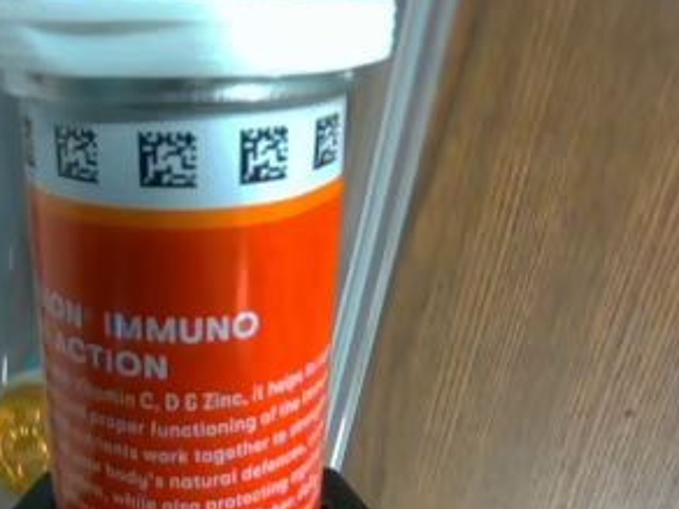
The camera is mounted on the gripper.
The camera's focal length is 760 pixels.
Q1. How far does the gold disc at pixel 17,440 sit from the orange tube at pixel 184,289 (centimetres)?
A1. around 20.6 cm

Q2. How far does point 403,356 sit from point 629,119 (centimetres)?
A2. around 10.4 cm

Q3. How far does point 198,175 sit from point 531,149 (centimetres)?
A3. around 21.0 cm

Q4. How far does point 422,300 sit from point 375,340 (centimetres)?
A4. around 2.2 cm

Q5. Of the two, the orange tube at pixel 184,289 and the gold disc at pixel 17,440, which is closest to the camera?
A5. the orange tube

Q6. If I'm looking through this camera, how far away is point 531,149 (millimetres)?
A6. around 253 mm

